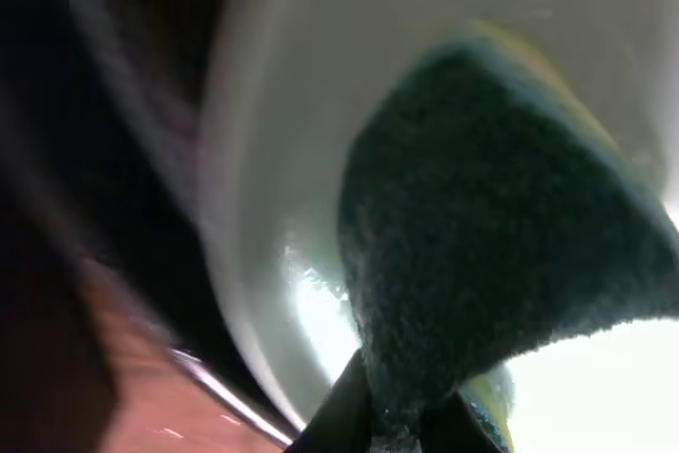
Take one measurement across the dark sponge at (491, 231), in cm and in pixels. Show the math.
Actual size ≈ 6.6 cm
Edge pixels: (423, 58), (537, 348)
Size in the image = √((537 − 423)² + (348 − 58)²) = 312 px
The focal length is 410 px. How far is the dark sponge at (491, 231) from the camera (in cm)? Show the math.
Distance = focal length × actual size ÷ size in the image = 410 × 6.6 ÷ 312 = 8.7 cm
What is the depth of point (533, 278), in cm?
8.6
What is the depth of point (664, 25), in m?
0.08
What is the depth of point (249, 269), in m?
0.11
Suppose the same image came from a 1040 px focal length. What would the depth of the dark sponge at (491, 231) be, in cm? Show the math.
Distance = focal length × actual size ÷ size in the image = 1040 × 6.6 ÷ 312 = 22.0 cm
